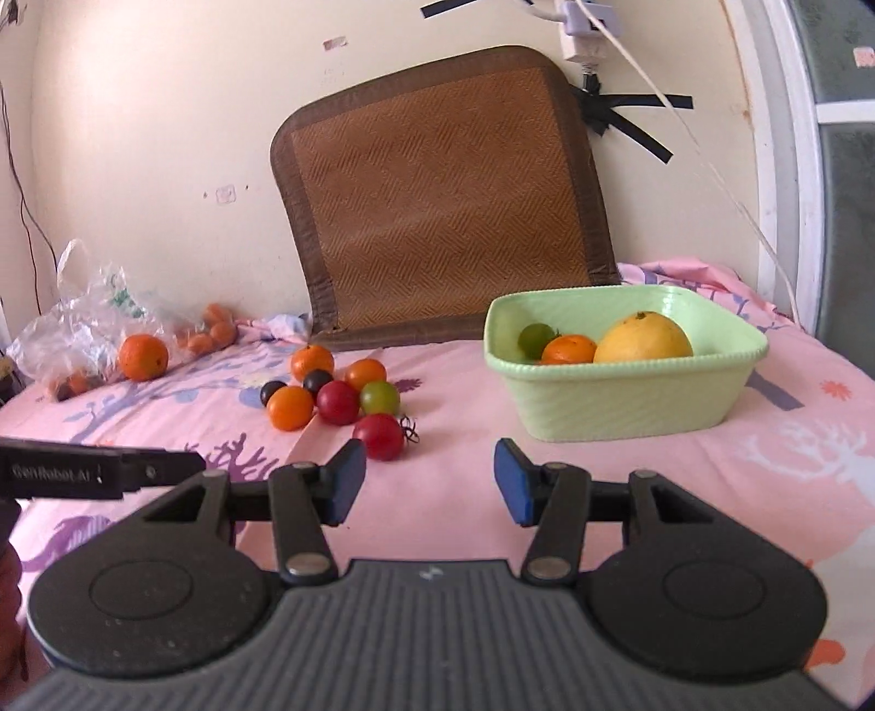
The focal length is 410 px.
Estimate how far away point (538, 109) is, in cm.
39.5
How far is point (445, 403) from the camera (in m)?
0.283
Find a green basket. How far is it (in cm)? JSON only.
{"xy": [645, 398], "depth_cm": 18.6}
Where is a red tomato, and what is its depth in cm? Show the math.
Location: (381, 433)
Endpoints: (365, 416), (396, 457)
Apparent size = sqrt((396 - 365)**2 + (457 - 416)**2) = 51 px
Actual size ~ 2.9 cm
Depth = focal length * actual size / apparent size = 410 * 2.9 / 51 = 23.3 cm
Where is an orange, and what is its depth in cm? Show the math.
Location: (290, 406)
Endpoints: (290, 386), (290, 431)
Apparent size = 431 - 386 = 45 px
Actual size ~ 3.1 cm
Depth = focal length * actual size / apparent size = 410 * 3.1 / 45 = 28.2 cm
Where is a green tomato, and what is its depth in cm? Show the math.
Location: (378, 398)
Endpoints: (360, 397), (399, 398)
Apparent size = sqrt((399 - 360)**2 + (398 - 397)**2) = 39 px
Actual size ~ 2.7 cm
Depth = focal length * actual size / apparent size = 410 * 2.7 / 39 = 28.4 cm
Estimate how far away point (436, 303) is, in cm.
49.0
